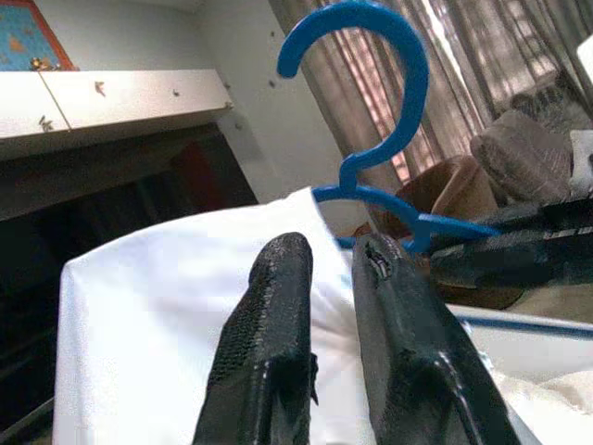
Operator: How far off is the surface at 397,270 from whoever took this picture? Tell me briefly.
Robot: Around 0.072m.
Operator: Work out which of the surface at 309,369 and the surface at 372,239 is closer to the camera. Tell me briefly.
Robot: The surface at 309,369, I think.
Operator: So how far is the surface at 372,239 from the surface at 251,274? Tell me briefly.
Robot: Roughly 0.030m.
